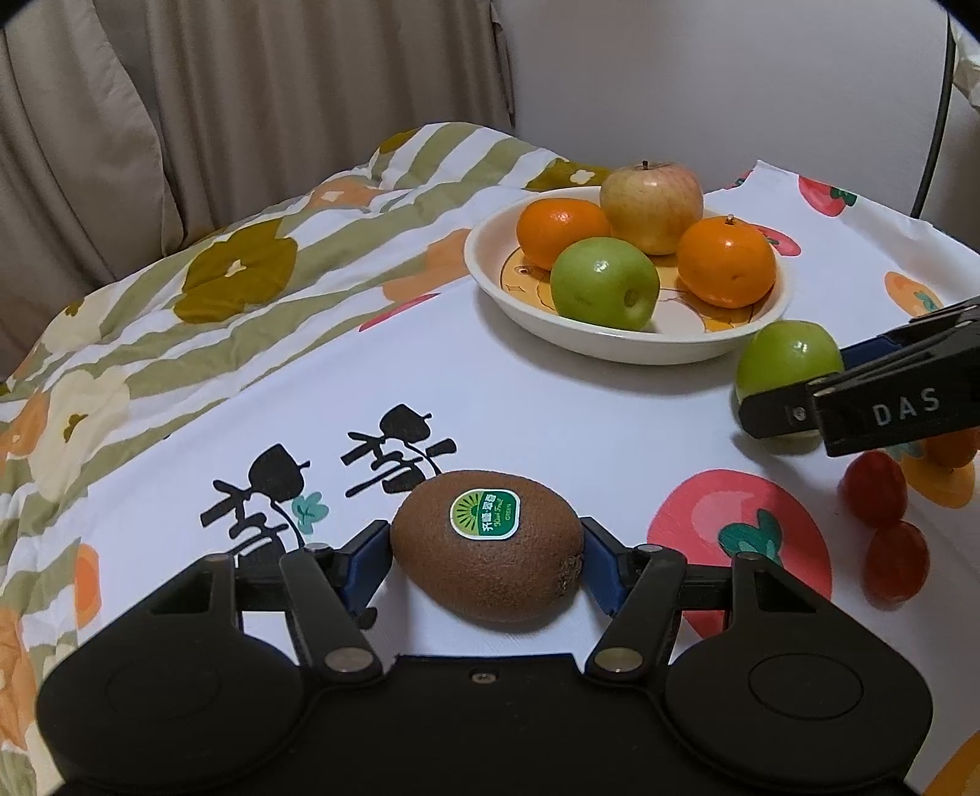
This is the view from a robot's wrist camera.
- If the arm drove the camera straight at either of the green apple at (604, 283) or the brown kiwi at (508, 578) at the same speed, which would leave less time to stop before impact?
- the brown kiwi
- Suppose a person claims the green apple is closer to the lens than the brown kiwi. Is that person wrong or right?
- wrong
